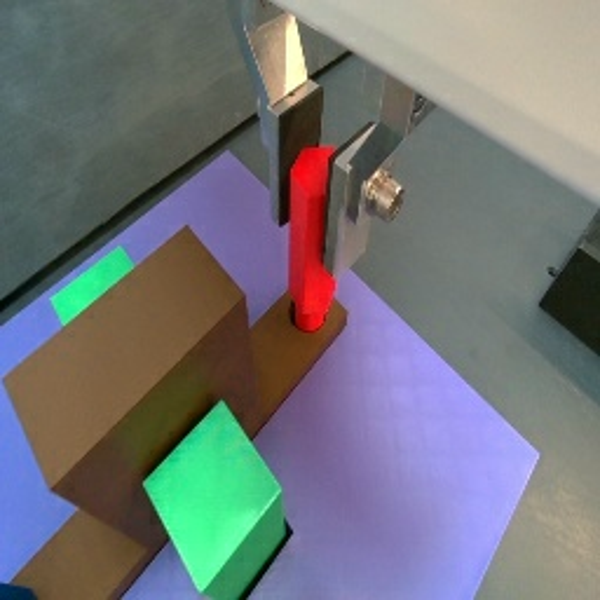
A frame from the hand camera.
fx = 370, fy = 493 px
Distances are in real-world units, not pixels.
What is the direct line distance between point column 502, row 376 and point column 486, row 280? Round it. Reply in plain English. ~6 centimeters
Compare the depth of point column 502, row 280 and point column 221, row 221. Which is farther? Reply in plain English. Point column 502, row 280, by depth.
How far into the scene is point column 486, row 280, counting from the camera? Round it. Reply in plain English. That's 28 centimeters.
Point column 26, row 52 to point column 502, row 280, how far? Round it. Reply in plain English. Straight line: 37 centimeters.
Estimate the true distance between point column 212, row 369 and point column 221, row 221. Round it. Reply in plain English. Roughly 13 centimeters in a straight line.
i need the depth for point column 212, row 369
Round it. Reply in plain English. Roughly 11 centimeters from the viewpoint.
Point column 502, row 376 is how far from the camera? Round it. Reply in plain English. 24 centimeters from the camera.
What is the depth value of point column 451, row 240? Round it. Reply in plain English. About 30 centimeters from the camera.
